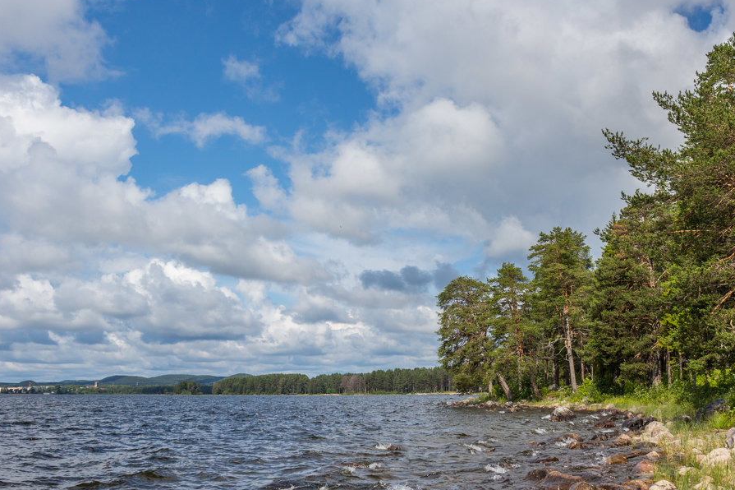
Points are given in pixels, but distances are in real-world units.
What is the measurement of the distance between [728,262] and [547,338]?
38931mm

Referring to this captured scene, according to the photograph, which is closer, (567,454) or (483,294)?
(567,454)

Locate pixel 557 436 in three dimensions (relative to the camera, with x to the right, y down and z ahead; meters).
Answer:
(10.21, 10.28, 26.67)

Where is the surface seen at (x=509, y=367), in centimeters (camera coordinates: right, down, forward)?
(1567, 1356, 5512)

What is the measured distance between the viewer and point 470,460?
1978 centimetres

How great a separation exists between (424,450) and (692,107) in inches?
764

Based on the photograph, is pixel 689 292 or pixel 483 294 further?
pixel 483 294

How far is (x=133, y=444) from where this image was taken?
2790cm

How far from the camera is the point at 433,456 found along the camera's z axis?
2156 cm

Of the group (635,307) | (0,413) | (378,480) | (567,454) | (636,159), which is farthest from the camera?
(0,413)

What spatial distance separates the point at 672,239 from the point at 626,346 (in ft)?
60.2

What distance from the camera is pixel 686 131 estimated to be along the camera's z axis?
2352cm

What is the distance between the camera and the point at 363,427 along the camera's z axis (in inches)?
1500

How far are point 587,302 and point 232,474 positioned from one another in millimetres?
36618

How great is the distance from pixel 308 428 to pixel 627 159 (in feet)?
93.4

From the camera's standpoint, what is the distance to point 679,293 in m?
22.0

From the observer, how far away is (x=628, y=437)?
22.1 meters

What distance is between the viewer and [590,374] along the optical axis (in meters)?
55.5

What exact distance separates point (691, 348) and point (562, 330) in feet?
100

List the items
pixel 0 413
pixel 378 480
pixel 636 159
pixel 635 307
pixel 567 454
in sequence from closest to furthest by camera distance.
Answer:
pixel 378 480
pixel 567 454
pixel 636 159
pixel 635 307
pixel 0 413

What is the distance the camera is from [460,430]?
107 ft

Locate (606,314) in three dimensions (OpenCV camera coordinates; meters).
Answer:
(20.02, 5.85, 41.82)

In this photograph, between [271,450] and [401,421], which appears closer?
[271,450]
